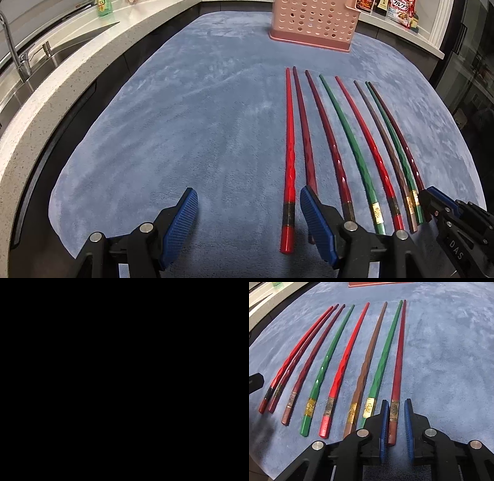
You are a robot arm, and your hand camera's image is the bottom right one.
Is it point (338, 339) or the blue mat seen at (479, 356) that's closer to the camera?
Answer:
the blue mat seen at (479, 356)
Which has the larger depth value, point (374, 459) or point (299, 302)?
Answer:
point (299, 302)
What is the distance between the camera and point (285, 406)?
Answer:
15.5 cm
what is distance of point (367, 333) to the camera
Answer:
19.8 cm
